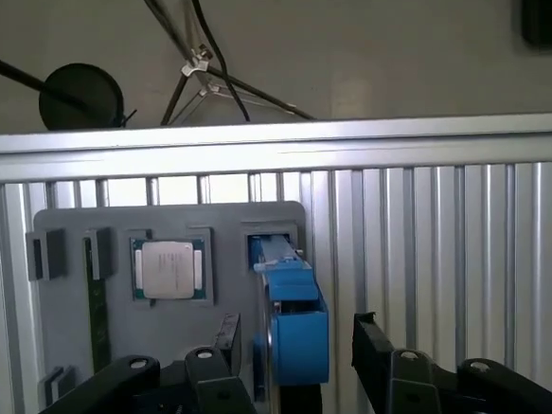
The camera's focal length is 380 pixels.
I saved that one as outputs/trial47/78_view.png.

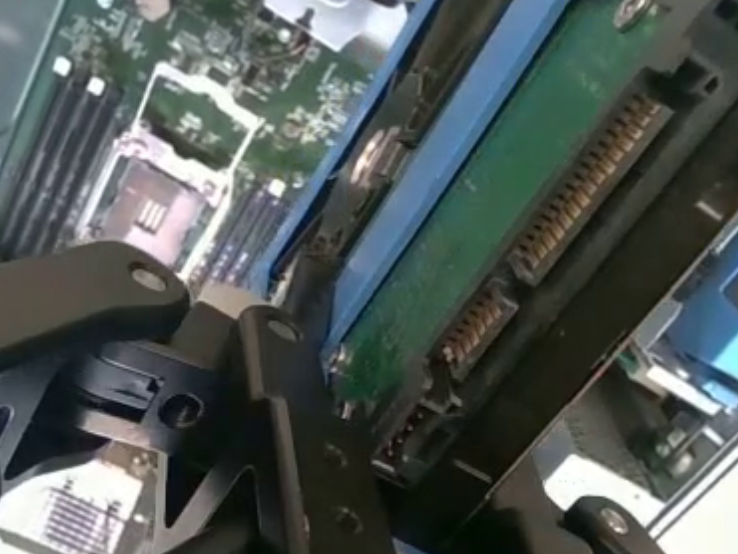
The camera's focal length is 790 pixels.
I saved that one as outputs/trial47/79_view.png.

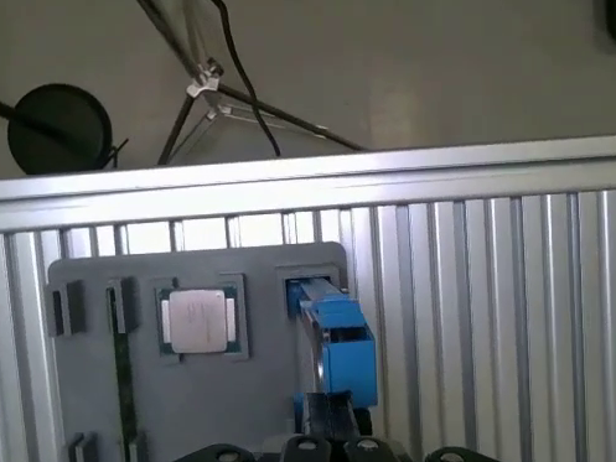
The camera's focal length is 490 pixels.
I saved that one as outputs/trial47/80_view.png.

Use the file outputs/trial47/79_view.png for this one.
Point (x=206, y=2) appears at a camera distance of 45.5 cm.
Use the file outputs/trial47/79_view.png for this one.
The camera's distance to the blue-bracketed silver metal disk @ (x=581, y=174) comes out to 9.8 cm.
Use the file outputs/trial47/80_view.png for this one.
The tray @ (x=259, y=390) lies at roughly 33.0 cm from the camera.
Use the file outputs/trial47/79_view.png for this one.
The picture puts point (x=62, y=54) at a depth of 46.2 cm.
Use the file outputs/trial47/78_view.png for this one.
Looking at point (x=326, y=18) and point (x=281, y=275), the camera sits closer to point (x=281, y=275).
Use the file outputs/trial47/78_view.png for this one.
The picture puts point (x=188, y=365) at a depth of 10.1 cm.
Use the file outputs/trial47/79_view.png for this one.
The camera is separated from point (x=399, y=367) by 11.2 cm.
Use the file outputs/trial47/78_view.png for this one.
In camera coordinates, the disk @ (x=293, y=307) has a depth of 14.2 cm.
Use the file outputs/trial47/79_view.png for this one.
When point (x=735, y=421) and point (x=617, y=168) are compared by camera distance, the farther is point (x=735, y=421).
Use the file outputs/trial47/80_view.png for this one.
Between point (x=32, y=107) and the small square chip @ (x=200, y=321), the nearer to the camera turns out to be the small square chip @ (x=200, y=321).
